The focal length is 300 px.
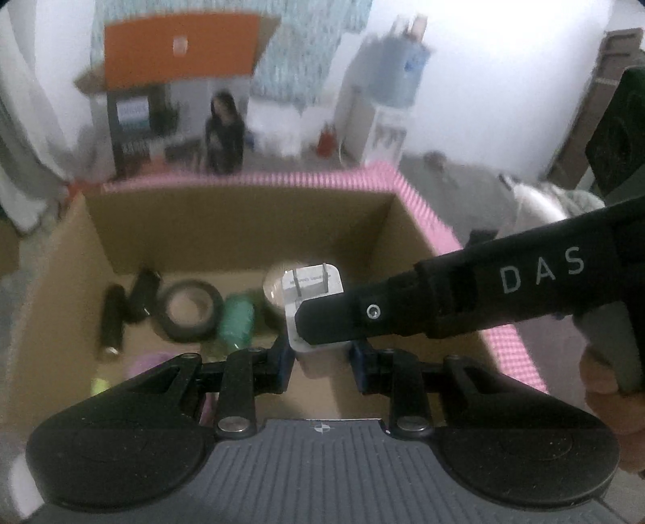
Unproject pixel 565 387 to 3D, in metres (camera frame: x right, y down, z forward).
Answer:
(0.503, 0.252, 0.440)

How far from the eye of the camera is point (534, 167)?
85.86 inches

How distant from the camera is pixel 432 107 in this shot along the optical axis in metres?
1.60

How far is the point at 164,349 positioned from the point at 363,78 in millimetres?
1600

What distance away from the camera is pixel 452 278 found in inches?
2.75

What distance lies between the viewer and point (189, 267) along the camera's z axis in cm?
29.7

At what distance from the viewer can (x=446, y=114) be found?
166.1cm

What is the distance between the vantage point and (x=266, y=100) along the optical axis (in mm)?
1368

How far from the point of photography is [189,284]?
278 mm

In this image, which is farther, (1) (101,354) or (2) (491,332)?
(2) (491,332)

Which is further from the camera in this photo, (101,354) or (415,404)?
(101,354)

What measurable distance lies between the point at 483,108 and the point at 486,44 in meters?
0.48

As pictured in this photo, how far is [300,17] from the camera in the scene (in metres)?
1.07

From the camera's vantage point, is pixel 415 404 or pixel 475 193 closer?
pixel 415 404

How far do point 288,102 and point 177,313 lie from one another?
4.781 ft

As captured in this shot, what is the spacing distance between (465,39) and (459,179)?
3.071 ft

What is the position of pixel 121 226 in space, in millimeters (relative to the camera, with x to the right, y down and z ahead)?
(-190, -37, 239)

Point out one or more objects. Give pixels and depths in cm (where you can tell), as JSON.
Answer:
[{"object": "open box", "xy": [56, 258]}, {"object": "white plug", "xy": [311, 279], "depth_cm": 12.6}]
